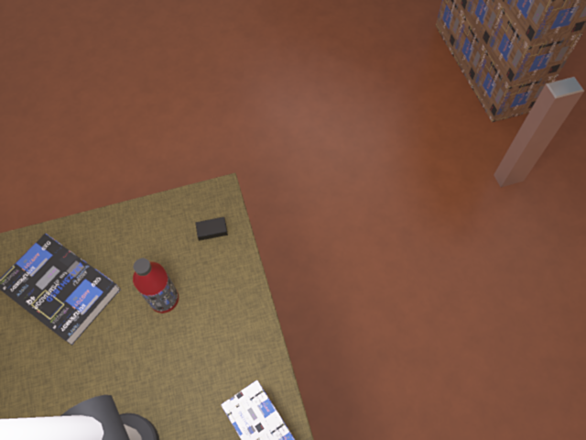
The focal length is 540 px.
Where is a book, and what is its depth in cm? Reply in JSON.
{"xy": [58, 288], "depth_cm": 112.6}
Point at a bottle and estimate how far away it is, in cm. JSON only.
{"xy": [155, 286], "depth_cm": 101.5}
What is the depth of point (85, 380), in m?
1.067
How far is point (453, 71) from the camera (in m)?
2.333
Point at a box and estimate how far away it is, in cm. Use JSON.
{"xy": [211, 228], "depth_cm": 119.5}
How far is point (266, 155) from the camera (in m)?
2.148
